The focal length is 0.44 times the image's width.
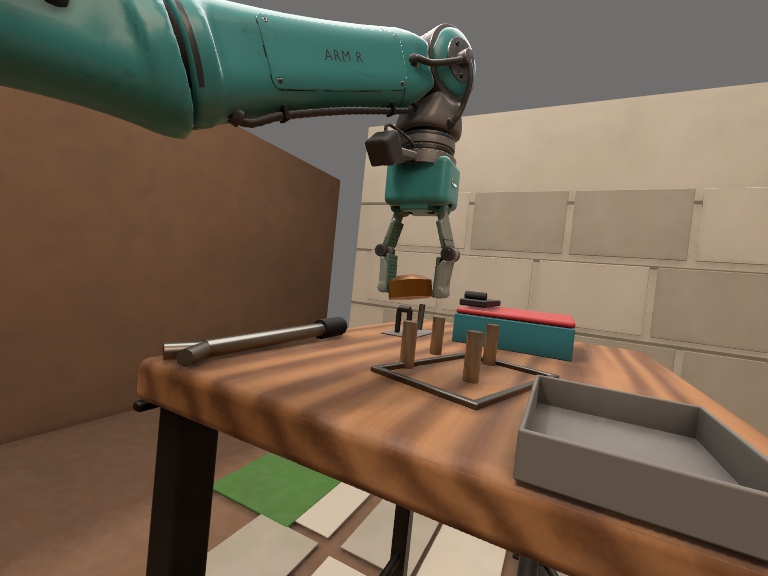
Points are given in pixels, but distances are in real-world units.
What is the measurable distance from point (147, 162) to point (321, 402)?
2213mm

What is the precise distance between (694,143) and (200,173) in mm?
2593

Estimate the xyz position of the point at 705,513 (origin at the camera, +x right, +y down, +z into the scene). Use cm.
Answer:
(13.0, 9.1, 14.4)

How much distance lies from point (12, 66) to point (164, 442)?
291mm

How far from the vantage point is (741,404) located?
4.894ft

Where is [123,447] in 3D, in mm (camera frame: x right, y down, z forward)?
(-1171, 717, 1601)

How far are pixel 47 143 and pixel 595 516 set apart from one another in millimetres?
2224

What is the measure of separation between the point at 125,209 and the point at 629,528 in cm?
229.5

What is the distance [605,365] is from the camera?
521 millimetres

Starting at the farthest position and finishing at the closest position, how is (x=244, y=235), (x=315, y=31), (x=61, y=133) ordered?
(x=244, y=235)
(x=61, y=133)
(x=315, y=31)

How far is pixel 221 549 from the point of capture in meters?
1.074

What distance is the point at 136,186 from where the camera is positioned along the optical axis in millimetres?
1891

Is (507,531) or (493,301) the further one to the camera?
(493,301)

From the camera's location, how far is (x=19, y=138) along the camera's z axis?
58.19 inches

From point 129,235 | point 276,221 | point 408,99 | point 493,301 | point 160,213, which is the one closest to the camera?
point 408,99

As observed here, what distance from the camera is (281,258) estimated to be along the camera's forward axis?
290.9 centimetres

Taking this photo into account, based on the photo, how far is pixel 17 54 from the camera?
17.6cm

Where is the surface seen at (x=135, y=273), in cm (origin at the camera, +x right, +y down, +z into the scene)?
(-134.7, -7.9, 193.1)

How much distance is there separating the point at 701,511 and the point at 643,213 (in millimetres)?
1909

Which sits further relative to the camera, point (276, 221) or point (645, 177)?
point (276, 221)

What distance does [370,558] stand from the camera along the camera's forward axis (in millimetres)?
1098

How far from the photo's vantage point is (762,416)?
1.462 metres

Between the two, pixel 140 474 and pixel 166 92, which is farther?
pixel 140 474
